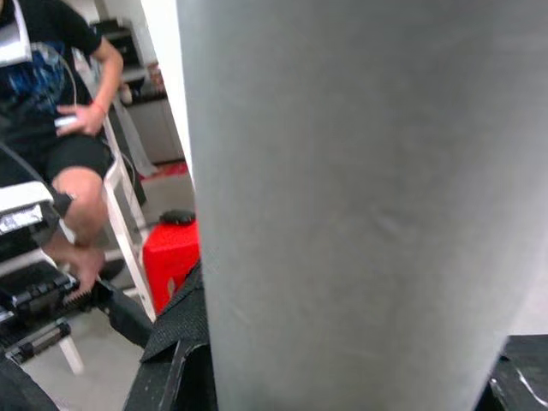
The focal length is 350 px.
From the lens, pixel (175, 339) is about 7 centimetres away.
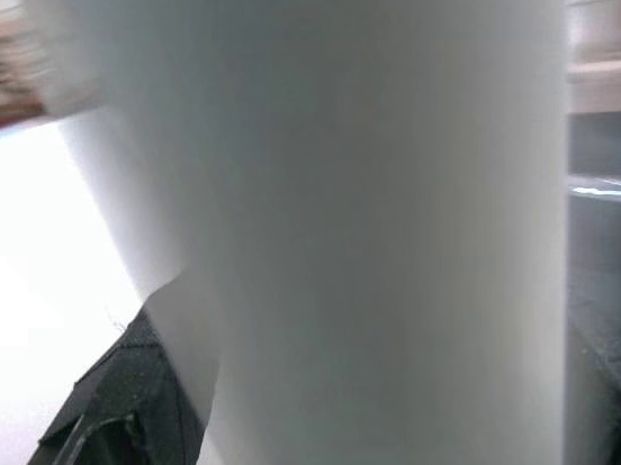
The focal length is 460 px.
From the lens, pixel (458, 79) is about 6 centimetres away.
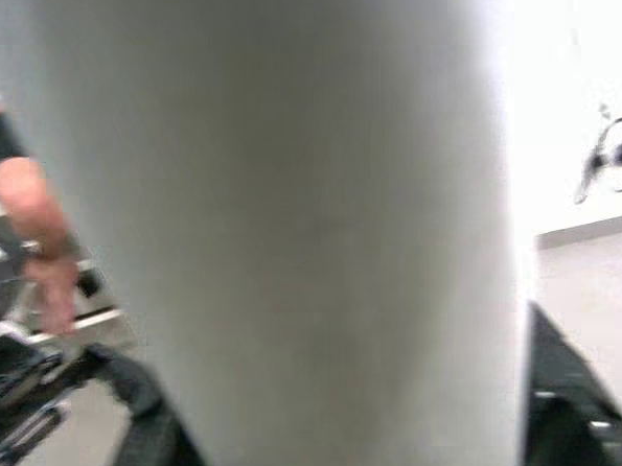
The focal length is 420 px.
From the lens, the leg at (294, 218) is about 5 centimetres away.
